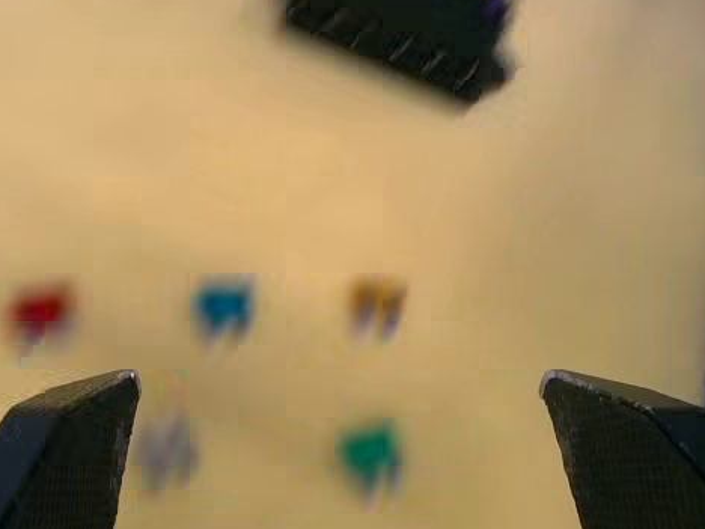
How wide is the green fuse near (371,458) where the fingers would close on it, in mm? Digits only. 17
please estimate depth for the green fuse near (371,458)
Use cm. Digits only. 18
